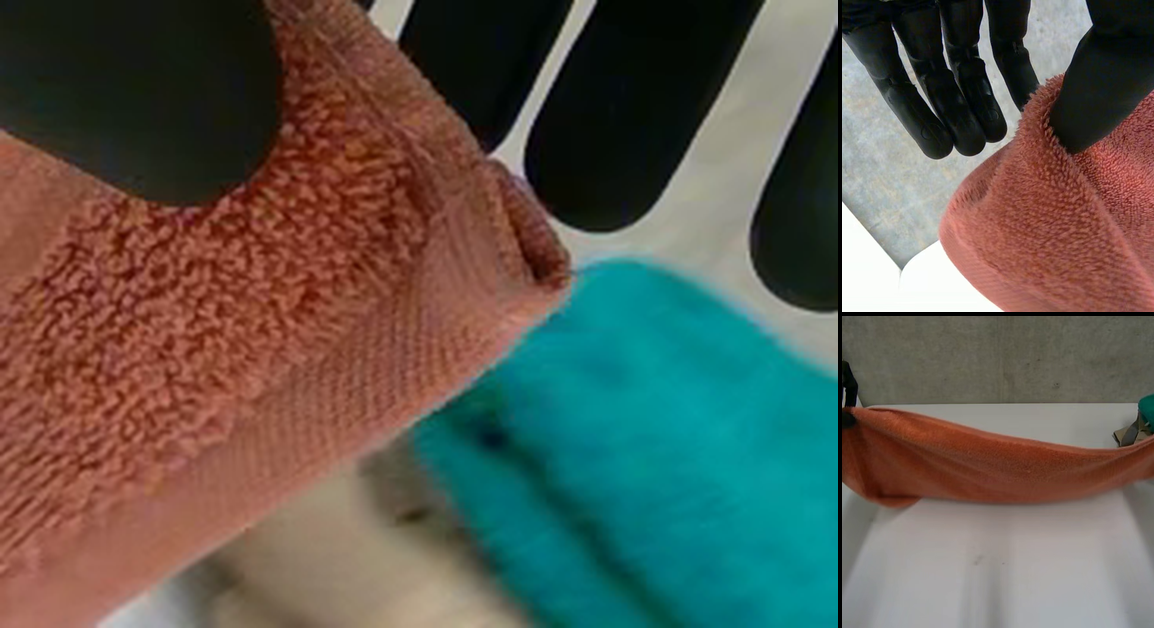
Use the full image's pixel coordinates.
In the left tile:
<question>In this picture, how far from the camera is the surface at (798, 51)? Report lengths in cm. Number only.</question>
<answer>62.7</answer>
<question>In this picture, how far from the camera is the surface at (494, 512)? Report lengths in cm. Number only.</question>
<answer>32.0</answer>
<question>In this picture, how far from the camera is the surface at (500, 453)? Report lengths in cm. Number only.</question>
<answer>31.9</answer>
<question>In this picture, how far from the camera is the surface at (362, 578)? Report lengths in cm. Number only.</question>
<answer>34.1</answer>
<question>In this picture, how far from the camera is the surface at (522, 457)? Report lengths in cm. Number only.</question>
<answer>31.6</answer>
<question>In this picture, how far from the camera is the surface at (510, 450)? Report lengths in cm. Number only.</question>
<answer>31.8</answer>
